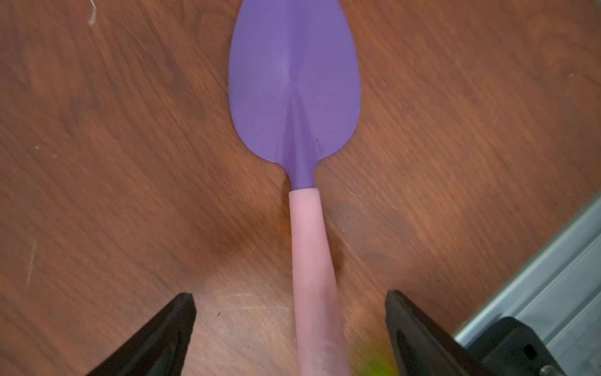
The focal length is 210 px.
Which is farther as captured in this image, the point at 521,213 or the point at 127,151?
the point at 521,213

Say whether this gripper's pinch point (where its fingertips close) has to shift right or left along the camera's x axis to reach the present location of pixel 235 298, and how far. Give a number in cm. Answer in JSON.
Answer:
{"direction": "left", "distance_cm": 3.4}

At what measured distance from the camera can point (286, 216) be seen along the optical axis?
0.127 meters

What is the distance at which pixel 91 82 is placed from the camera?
0.117 meters

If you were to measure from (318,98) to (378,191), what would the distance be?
0.065 metres

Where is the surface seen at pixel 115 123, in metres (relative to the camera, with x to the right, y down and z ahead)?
(-0.099, -0.033, 0.119)

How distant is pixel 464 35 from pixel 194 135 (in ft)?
0.593

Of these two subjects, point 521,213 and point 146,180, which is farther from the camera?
point 521,213

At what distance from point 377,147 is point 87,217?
0.576ft

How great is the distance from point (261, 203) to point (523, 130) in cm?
18.0

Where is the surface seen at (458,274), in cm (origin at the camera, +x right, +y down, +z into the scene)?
(10.9, 5.4, 13.8)

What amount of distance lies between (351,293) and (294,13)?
0.523 ft

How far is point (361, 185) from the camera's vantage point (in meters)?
0.132

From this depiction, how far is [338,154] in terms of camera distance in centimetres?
13.0

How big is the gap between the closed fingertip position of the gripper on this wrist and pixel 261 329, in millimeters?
47

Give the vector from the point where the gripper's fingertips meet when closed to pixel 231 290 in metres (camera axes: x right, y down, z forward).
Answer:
(-0.036, 0.007, 0.030)

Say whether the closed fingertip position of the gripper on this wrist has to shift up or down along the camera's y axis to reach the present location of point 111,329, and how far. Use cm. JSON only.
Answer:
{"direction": "down", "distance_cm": 2.7}

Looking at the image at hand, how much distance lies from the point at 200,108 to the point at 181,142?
0.069ft

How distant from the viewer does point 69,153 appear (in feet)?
0.387

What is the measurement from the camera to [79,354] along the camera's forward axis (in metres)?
0.121

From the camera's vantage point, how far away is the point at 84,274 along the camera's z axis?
120mm

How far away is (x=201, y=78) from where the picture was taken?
121 mm

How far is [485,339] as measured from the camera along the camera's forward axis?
13.2cm

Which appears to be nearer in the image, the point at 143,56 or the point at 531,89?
the point at 143,56

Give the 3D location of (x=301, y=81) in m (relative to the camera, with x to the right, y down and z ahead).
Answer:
(0.006, -0.056, 0.123)
